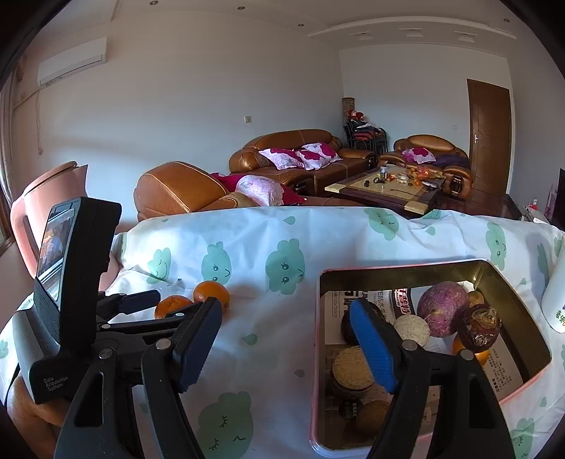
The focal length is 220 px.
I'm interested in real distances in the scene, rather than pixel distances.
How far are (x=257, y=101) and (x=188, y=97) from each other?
0.983 meters

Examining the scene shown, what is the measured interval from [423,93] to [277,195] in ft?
12.314

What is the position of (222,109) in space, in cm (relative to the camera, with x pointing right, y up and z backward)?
(-75.0, 161.5, -218.8)

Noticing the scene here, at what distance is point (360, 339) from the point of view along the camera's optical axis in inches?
3.72

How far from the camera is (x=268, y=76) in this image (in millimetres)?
2431

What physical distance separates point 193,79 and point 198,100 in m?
0.289

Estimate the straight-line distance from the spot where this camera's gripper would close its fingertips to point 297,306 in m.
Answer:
0.085

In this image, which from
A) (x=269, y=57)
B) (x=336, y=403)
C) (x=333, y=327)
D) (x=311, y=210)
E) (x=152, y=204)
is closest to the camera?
(x=336, y=403)

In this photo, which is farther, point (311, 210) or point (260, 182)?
point (260, 182)

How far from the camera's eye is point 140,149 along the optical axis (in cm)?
168.2

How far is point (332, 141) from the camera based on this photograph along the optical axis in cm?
331.9

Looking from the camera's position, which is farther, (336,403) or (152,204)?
(152,204)

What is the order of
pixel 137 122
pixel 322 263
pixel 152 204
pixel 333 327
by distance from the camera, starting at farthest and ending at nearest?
pixel 137 122
pixel 152 204
pixel 322 263
pixel 333 327

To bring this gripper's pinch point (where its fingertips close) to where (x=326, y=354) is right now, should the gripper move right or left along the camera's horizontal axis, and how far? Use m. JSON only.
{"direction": "right", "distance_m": 0.033}

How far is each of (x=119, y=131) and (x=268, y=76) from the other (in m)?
2.129

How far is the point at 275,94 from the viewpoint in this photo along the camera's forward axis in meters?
2.615

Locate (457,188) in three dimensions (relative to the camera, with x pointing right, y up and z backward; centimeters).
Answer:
(242.1, 77.5, -226.1)

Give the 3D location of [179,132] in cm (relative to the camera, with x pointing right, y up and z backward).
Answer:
(-114.3, 119.9, -192.9)

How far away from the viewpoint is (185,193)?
3.370 ft

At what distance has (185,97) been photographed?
1818mm

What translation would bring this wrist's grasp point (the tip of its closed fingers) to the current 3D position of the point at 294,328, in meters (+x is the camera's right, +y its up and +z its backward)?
(0.008, -0.042, -0.060)

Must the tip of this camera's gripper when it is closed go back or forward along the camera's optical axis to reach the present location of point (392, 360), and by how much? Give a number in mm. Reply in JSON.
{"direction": "back", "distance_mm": 66}

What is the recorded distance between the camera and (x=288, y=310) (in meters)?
0.206

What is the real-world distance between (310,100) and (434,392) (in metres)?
3.959

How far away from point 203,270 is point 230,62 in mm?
2956

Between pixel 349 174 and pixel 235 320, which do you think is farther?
pixel 349 174

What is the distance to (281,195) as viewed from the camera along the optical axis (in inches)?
53.96
